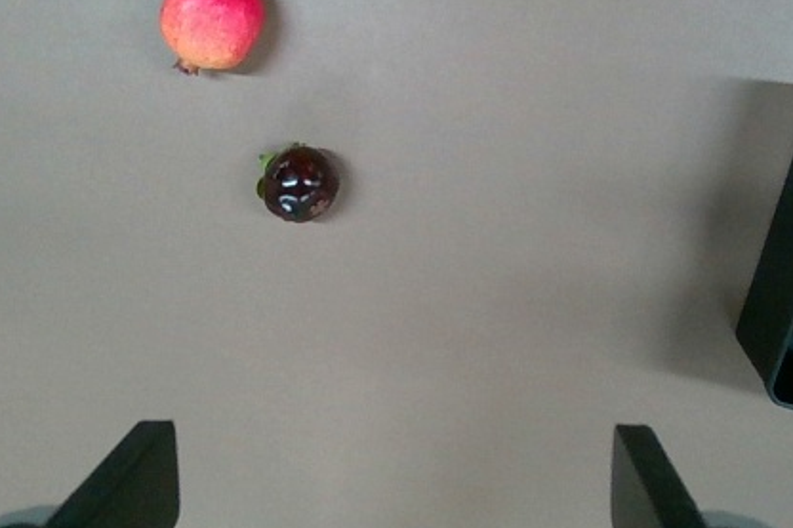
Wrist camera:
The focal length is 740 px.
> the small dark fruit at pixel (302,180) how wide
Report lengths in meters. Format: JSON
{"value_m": 0.06}
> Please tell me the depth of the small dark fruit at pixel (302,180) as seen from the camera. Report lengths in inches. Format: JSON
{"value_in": 22}
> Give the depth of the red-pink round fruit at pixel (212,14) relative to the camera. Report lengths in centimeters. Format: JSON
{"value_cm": 53}
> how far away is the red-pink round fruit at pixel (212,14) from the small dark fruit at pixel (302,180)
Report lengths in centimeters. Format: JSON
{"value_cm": 14}
